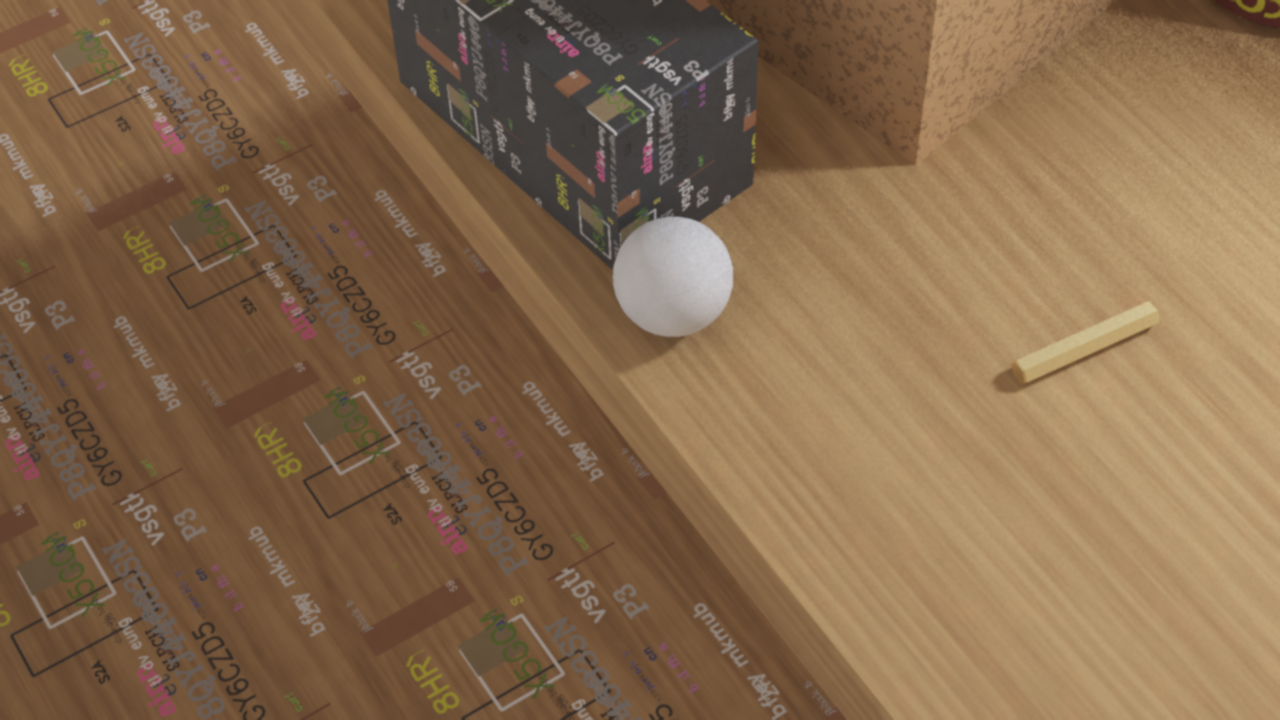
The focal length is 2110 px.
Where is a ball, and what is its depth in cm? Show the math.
Pixel: (673, 276)
Edges: (631, 235), (714, 318)
Size in pixels = √((714 - 631)² + (318 - 235)²) = 117 px
Real size ≈ 3.9 cm
Distance = focal length × real size / size in pixels = 2110 × 3.9 / 117 = 70.3 cm
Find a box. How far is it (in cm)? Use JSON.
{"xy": [592, 102], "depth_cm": 67.7}
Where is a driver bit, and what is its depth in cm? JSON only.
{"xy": [1085, 342], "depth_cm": 69.8}
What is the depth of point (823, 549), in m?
0.662
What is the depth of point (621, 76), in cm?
68.4
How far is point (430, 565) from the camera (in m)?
1.552
